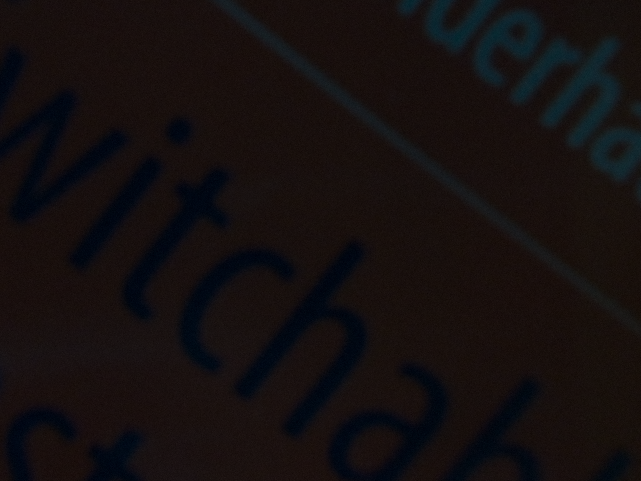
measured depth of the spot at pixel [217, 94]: 0.058 m.
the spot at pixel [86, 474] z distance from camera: 0.058 m.
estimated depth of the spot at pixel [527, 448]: 0.059 m.
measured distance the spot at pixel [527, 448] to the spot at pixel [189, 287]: 0.025 m.
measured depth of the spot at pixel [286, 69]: 0.058 m.
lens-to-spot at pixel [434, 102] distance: 0.058 m.
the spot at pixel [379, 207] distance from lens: 0.058 m.
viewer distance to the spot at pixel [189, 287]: 0.058 m.
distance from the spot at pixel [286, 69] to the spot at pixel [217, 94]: 0.005 m.
